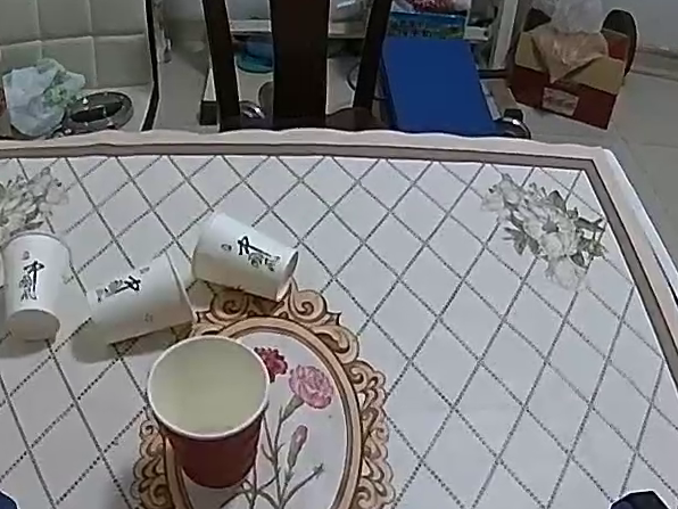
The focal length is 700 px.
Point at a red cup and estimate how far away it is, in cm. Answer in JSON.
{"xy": [205, 387], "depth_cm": 49.8}
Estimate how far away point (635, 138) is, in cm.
227.9
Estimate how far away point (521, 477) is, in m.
0.570
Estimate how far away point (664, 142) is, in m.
2.276
